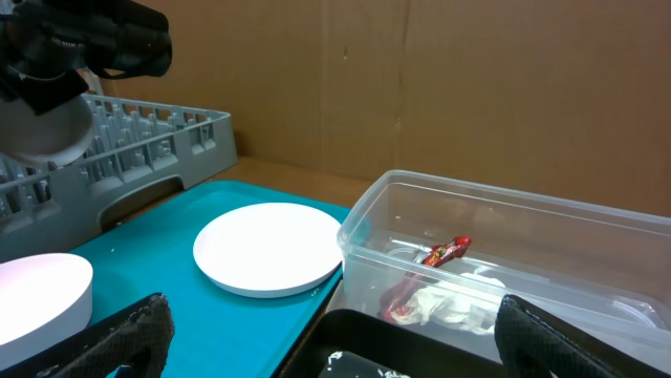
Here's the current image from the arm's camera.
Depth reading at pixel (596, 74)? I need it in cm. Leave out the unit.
45.2
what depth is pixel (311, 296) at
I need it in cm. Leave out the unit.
35.7
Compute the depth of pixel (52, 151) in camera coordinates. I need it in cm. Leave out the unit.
37.9
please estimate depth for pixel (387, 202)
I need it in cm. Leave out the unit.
40.6
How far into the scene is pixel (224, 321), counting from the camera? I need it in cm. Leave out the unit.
32.6
